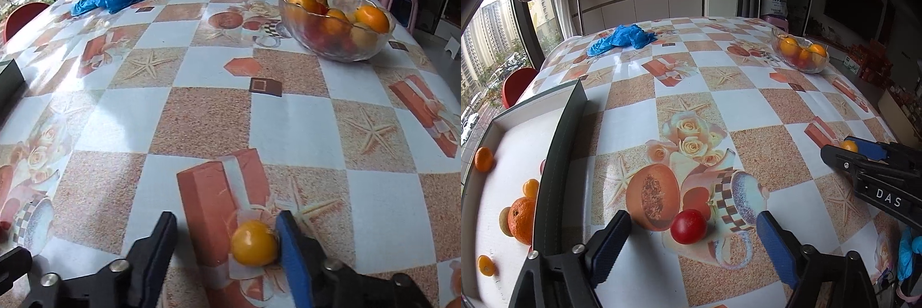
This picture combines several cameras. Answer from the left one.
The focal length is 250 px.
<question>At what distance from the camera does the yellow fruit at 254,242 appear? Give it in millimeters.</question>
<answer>103 millimeters</answer>
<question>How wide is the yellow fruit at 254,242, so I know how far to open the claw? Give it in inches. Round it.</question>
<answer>1 inch</answer>
